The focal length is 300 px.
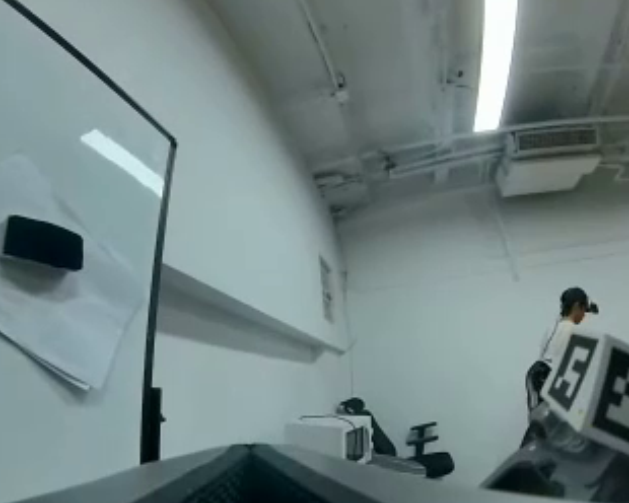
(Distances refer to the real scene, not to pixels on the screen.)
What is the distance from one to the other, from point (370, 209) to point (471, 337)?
1892 millimetres

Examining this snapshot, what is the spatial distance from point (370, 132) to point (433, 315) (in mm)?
1946

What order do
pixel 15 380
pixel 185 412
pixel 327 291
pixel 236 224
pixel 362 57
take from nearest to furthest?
pixel 15 380
pixel 185 412
pixel 236 224
pixel 362 57
pixel 327 291

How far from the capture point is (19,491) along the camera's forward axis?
0.190m

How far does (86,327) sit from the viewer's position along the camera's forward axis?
1.200ft

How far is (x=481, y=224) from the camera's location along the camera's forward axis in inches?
134.17

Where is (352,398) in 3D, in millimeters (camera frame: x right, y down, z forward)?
(420, 1476, 2895)

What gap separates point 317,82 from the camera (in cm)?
225.4

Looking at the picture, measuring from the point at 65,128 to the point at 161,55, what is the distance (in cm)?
83.6

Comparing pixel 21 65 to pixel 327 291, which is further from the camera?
pixel 327 291

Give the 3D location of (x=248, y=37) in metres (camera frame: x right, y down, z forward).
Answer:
(-0.382, -1.447, 1.857)

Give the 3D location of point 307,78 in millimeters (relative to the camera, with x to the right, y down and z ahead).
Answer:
(-20, -1303, 2213)

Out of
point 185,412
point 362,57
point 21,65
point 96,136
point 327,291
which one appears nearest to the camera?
point 21,65

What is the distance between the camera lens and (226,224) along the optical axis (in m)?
1.223

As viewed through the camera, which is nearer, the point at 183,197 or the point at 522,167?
the point at 183,197

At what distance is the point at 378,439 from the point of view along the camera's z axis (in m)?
2.575

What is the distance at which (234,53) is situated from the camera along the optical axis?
1.798 m

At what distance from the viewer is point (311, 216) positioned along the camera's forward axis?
9.075ft

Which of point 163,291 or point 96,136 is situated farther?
point 163,291

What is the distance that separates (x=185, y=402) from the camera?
96.4 centimetres

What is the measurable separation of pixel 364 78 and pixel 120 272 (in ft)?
8.561

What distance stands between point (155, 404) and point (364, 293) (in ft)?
10.296

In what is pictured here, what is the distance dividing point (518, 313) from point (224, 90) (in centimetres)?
325.5
